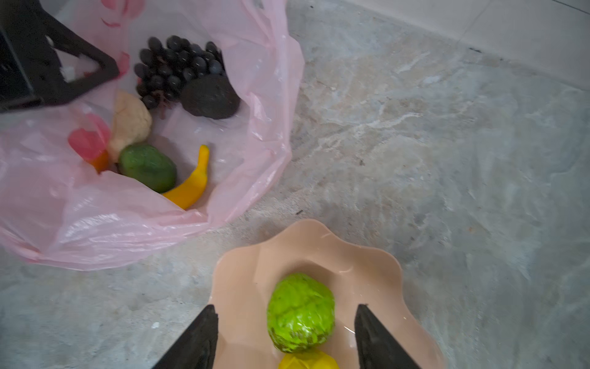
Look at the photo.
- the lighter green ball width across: 6.9 centimetres
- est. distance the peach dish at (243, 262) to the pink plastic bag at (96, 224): 14.1 centimetres
